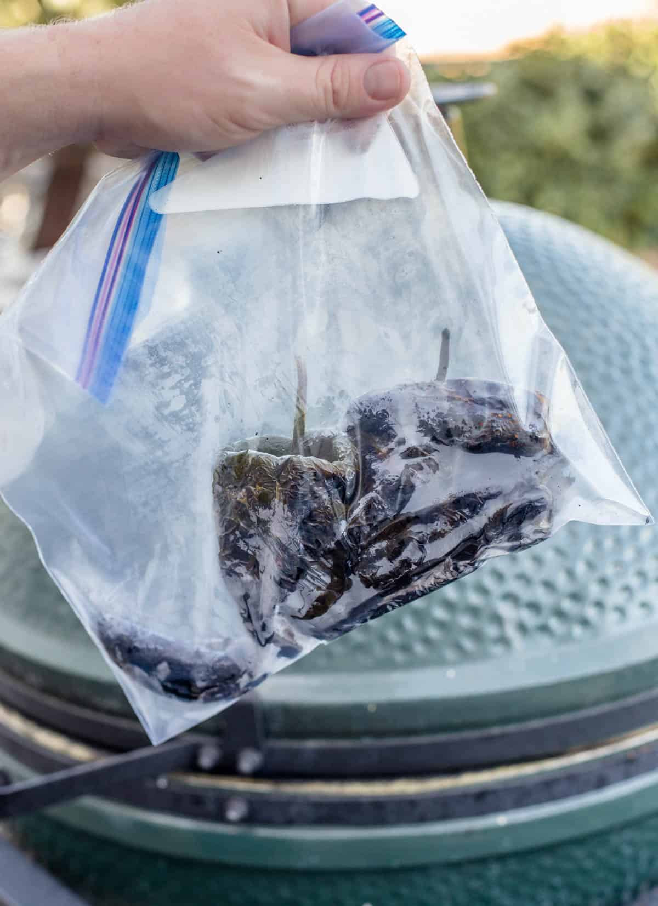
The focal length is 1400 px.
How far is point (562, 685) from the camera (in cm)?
74.4
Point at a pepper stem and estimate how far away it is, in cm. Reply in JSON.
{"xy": [300, 409], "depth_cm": 59.9}
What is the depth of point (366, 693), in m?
0.73
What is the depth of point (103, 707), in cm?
79.3
